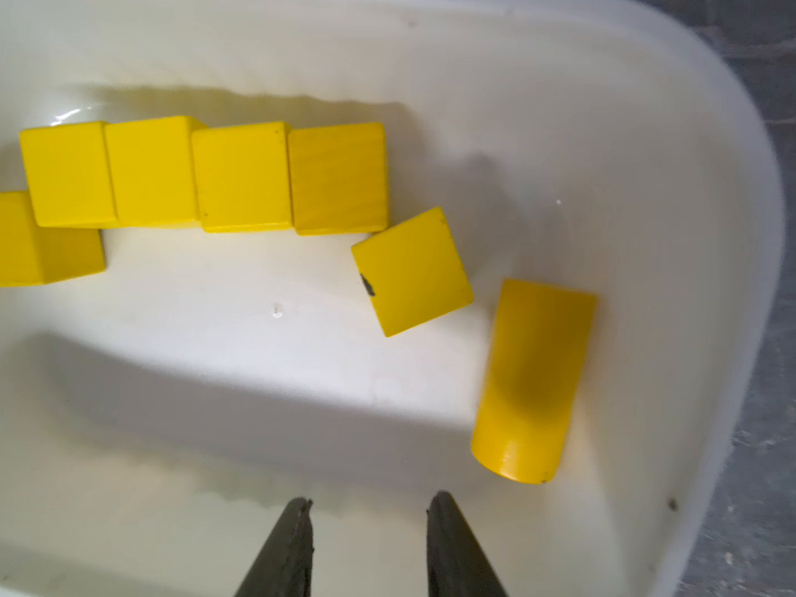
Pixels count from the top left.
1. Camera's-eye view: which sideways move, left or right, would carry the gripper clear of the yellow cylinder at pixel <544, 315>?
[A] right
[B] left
B
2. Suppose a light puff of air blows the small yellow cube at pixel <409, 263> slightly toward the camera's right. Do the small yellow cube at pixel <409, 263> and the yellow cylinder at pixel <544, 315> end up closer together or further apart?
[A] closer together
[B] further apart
A
